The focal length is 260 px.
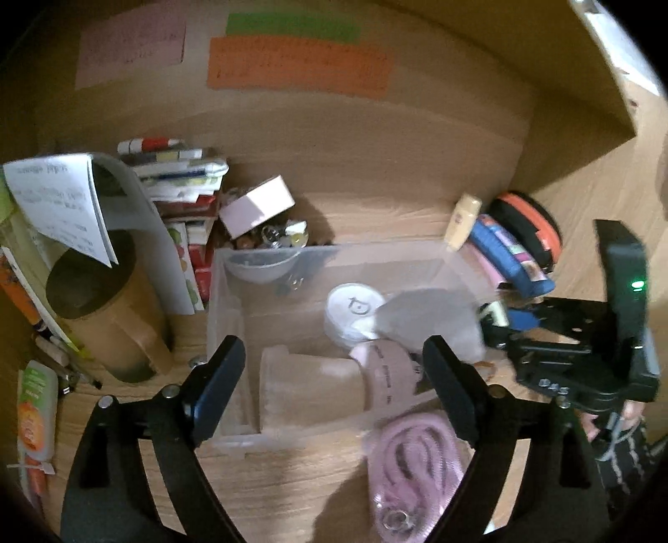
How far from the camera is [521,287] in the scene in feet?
0.971

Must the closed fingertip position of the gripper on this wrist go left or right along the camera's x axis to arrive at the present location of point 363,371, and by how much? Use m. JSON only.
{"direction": "right", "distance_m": 0.020}

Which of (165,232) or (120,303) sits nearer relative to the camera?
(120,303)

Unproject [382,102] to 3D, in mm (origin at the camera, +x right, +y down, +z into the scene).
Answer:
(58, -204, 263)

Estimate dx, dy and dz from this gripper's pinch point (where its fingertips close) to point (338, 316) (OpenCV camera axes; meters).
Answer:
(0.004, 0.007, 0.102)

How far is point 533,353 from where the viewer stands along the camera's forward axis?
128 millimetres

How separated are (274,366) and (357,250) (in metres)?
0.143

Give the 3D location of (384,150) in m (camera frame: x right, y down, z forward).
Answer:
(0.065, -0.157, 0.309)

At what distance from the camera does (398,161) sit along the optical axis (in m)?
0.325

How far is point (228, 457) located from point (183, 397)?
0.438 feet

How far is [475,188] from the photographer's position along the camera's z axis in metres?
0.392

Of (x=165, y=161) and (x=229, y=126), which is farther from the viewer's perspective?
(x=229, y=126)

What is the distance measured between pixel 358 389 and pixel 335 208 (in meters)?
0.251

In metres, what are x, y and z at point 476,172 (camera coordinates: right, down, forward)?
(0.242, -0.168, 0.370)

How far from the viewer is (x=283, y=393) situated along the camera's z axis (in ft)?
0.442

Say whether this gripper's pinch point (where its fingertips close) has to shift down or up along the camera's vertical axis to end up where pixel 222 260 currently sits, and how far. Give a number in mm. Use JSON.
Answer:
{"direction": "up", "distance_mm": 43}

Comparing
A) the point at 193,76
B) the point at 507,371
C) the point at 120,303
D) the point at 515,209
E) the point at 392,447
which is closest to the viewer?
the point at 120,303

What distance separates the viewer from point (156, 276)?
0.198 m

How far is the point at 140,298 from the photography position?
0.471 ft

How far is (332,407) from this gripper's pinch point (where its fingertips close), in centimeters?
5.0

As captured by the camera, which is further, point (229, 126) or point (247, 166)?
point (247, 166)

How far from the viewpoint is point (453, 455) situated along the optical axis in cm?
14.0

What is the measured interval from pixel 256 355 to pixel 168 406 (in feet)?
0.546

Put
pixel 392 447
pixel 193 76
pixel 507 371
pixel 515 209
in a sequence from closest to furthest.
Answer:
pixel 392 447, pixel 193 76, pixel 507 371, pixel 515 209

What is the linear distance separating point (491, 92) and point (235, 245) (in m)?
0.427

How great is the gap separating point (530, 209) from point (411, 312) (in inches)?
12.42

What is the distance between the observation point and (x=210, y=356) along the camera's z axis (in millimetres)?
134
